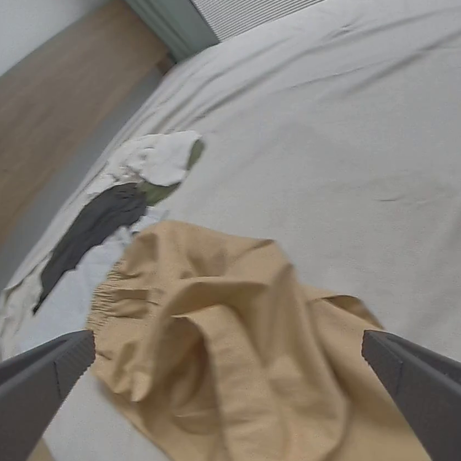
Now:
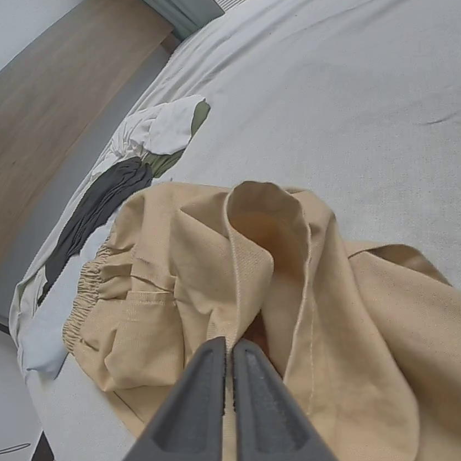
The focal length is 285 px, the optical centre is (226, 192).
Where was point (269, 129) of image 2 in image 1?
[258, 181]
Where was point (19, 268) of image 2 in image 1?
[5, 273]
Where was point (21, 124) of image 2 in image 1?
[16, 133]
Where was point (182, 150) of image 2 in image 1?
[177, 184]
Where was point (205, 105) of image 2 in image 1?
[200, 144]
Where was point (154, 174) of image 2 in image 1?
[149, 202]
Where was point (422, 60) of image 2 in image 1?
[388, 142]
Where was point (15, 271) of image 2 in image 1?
[1, 275]
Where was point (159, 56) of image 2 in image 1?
[153, 77]
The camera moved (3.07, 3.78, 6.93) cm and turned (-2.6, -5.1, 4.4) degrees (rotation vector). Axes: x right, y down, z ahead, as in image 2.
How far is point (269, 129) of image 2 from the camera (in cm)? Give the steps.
Same point in image 1: (258, 181)
Lens distortion: small
Without the rotation = (258, 181) rotated by (2.6, 5.1, -4.4) degrees = (283, 164)
Parallax in y = 164 - 129 = 35 px
Pixels from centre = 164 - 192 = -28 px
Depth = (focal length * move down - pixels from centre * move ahead) / parallax = (285 * 3.78 - (-28) * 6.93) / 35 = (1077.3 - (-194.04)) / 35 = 1271.34 / 35 = 36.3 cm
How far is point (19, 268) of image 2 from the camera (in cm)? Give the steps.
Same point in image 1: (5, 273)
Lens distortion: too large to triangulate
Depth by eye ≈ 83.6 cm
